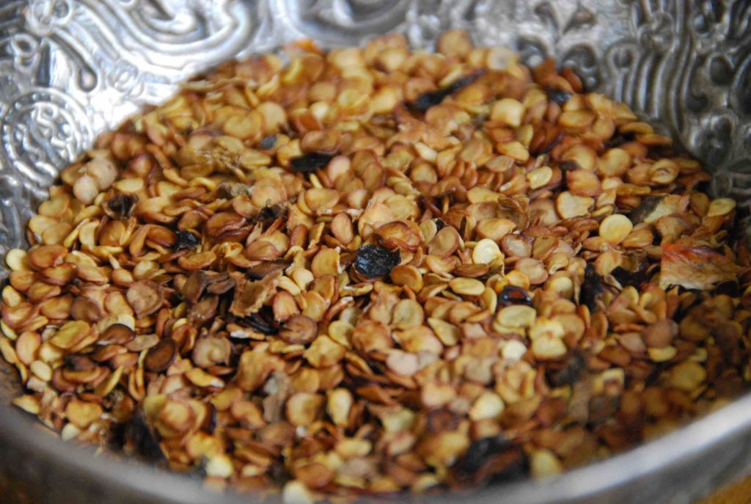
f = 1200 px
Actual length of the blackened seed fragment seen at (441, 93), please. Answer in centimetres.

1.1 centimetres

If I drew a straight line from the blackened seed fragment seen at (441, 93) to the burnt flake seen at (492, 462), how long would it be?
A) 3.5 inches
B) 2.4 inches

B

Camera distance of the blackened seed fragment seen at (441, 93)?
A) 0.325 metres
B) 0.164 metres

B

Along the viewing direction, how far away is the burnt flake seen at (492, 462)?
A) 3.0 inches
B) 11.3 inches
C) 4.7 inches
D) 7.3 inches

C

